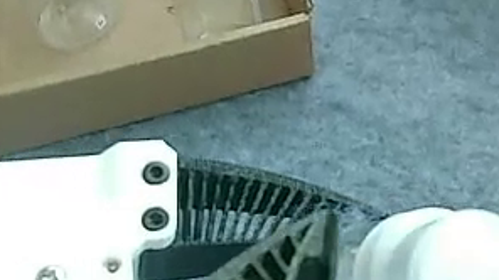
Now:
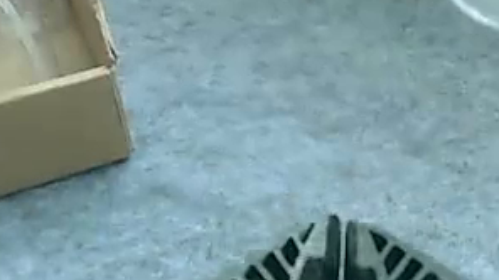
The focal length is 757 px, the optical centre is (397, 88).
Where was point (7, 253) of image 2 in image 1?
[232, 144]
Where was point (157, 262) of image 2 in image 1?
[336, 164]
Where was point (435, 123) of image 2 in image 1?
out of view
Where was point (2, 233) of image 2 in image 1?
[227, 128]
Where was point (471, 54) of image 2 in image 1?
out of view
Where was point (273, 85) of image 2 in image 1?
[420, 20]
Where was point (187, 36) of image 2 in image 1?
out of view
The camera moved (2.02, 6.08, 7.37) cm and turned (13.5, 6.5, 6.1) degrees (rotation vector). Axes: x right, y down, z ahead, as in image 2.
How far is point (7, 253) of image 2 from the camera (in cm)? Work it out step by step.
Match in image 1: (232, 144)
Lens distortion: small
Corrected for the turn = (232, 144) rotated by (-13.5, -6.5, -6.1) degrees = (146, 359)
Parallax in x = 146 - 7 = 139 px
Pixels from centre = 146 - 397 = -251 px
Depth = (focal length * move right - pixels from centre * move ahead) / parallax = (757 * 2.02 - (-251) * 7.37) / 139 = (1529.14 - (-1849.87)) / 139 = 3379.01 / 139 = 24.3 cm
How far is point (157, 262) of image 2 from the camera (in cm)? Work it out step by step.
Match in image 1: (336, 164)
Lens distortion: small
Corrected for the turn = (336, 164) rotated by (-13.5, -6.5, -6.1) degrees = (261, 366)
Parallax in x = 261 - 157 = 104 px
Pixels from centre = 261 - 397 = -136 px
Depth = (focal length * move right - pixels from centre * move ahead) / parallax = (757 * 2.02 - (-136) * 7.37) / 104 = (1529.14 - (-1002.32)) / 104 = 2531.46 / 104 = 24.3 cm
